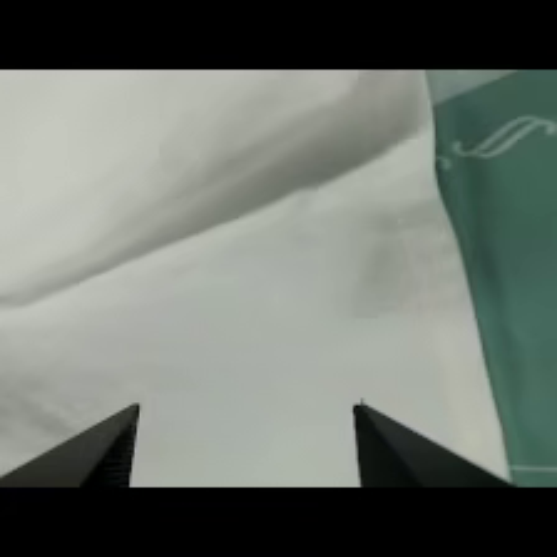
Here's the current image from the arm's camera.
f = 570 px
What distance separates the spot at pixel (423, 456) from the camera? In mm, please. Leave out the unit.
150
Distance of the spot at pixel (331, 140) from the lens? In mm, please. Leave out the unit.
242
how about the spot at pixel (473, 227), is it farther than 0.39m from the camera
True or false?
false
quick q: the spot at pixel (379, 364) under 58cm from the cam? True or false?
true
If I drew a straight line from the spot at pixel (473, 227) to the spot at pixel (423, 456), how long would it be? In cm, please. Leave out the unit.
9.9
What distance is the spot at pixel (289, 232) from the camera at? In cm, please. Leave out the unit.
26.8
